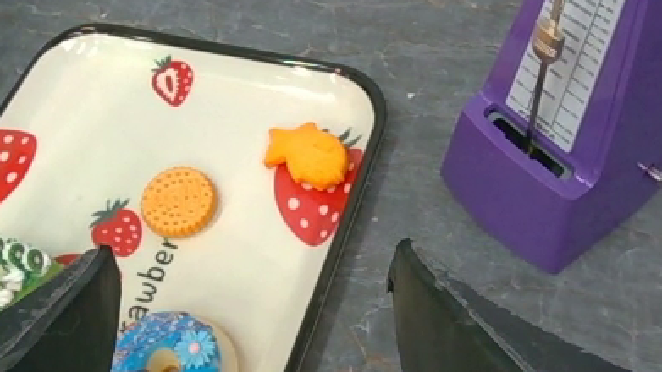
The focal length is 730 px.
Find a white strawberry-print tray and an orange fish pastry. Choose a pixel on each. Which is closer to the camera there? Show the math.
White strawberry-print tray: pixel (132, 102), depth ≈ 51.8 cm
Orange fish pastry: pixel (303, 147), depth ≈ 45.3 cm
Comparison: 45.3 < 51.8
Closer to the camera: orange fish pastry
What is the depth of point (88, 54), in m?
0.549
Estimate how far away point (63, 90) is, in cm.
53.4
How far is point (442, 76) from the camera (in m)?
0.491
